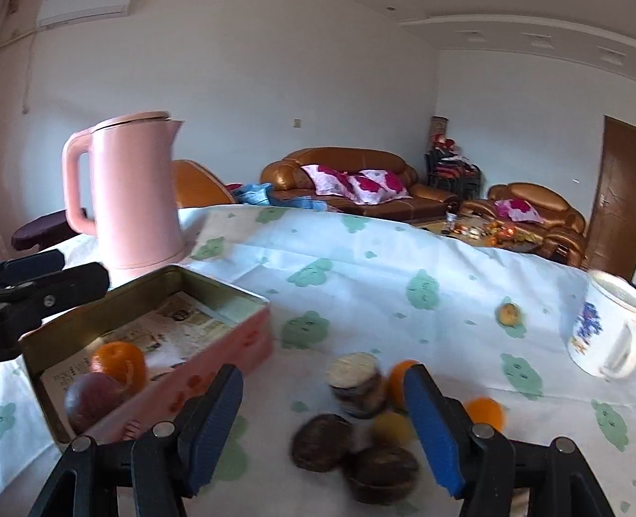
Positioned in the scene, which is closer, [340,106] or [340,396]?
[340,396]

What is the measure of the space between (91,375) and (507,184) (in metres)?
4.46

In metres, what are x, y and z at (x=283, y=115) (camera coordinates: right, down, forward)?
(-0.338, -1.411, 2.745)

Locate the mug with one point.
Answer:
[612,333]

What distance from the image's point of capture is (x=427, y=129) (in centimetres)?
416.7

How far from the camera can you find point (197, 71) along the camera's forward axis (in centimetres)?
208.6

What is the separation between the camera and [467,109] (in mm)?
3725

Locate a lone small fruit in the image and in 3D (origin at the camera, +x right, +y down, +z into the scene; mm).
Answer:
(508, 314), at (226, 61, 303)

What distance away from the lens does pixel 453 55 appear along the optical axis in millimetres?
3597

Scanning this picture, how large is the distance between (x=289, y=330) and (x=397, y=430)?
14.8 centimetres

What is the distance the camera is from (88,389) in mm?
132

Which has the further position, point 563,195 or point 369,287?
point 563,195

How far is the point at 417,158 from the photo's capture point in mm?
4193

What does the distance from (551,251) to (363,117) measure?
2575mm

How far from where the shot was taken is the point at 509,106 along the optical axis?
3.21 meters

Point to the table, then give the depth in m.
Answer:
(367, 266), 0.404 m

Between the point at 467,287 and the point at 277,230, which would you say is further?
the point at 277,230

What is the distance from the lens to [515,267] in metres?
0.35

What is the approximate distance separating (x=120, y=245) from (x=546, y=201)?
3.93m

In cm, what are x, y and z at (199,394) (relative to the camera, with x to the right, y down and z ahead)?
(-8.2, 9.2, 18.2)
